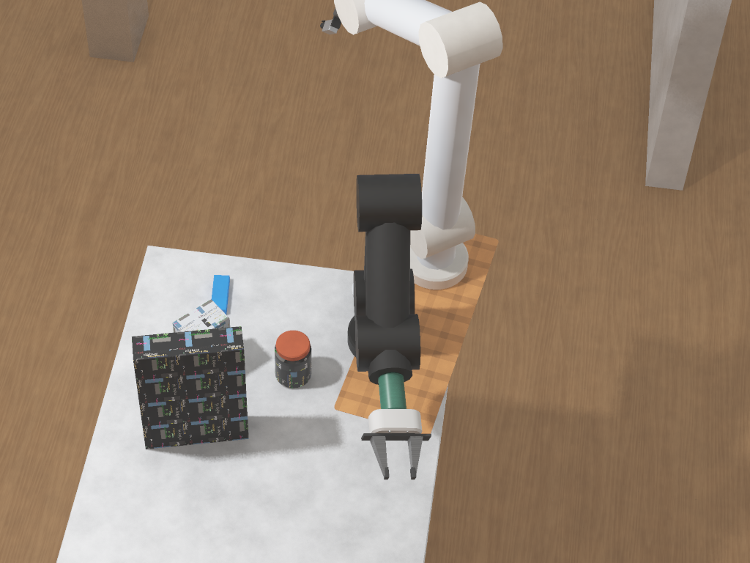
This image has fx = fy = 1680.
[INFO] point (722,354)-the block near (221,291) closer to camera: the block near (221,291)
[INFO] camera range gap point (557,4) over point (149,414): 2.27 meters
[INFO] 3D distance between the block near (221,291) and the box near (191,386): 0.41 meters
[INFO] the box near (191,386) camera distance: 3.15 meters
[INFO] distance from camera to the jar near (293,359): 3.31 meters
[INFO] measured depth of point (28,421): 4.39 meters
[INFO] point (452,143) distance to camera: 3.23 meters
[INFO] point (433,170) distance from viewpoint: 3.31 meters
